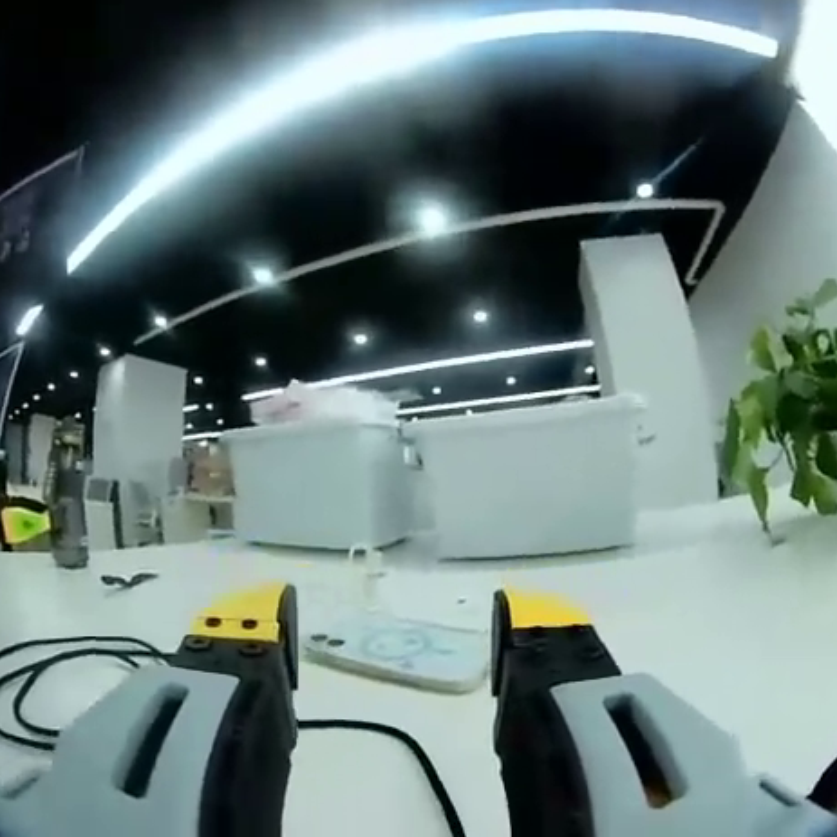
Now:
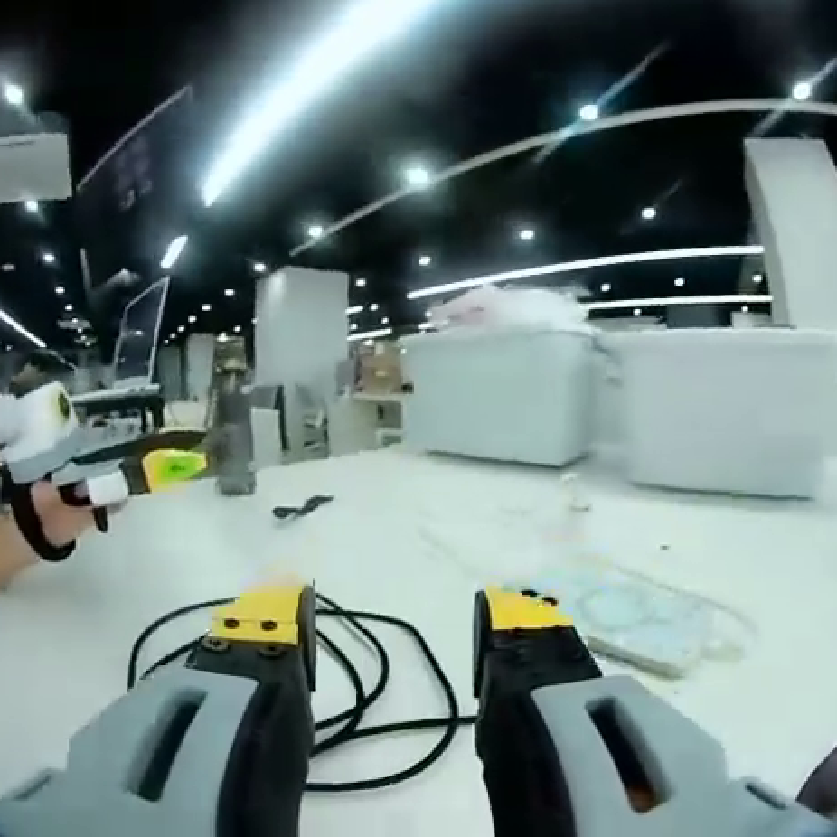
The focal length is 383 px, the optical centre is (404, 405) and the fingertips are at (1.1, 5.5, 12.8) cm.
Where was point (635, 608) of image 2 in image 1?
[416, 643]
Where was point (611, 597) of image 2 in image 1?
[395, 637]
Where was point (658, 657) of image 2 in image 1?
[446, 677]
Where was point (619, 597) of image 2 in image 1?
[402, 636]
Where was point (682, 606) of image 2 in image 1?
[468, 639]
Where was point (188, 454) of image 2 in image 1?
[37, 515]
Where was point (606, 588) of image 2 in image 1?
[390, 631]
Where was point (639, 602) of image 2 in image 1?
[420, 640]
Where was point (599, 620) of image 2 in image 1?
[379, 653]
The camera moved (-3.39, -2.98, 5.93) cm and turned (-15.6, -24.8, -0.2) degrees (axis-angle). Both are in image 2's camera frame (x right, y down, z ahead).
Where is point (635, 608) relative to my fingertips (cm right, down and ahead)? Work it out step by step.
Match in image 1: (416, 643)
Lens distortion: too large to triangulate
Depth ≈ 20.2 cm
Right of the camera ≈ 16.0 cm
Down from the camera ≈ 14.1 cm
Offset = (right, down, depth) - fingertips = (16.0, 14.1, 20.2) - (1.1, 5.5, 12.8) = (14.9, 8.6, 7.4) cm
If I closed now, would that point be between the fingertips? no
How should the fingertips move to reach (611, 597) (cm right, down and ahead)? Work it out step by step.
Match in image 1: (395, 637)
Lens distortion: too large to triangulate
Depth ≈ 22.2 cm
Right of the camera ≈ 15.0 cm
Down from the camera ≈ 14.0 cm
Offset = (right, down, depth) - fingertips = (15.0, 14.0, 22.2) - (1.1, 5.5, 12.8) = (13.9, 8.5, 9.4) cm
If I closed now, would that point be between the fingertips? no
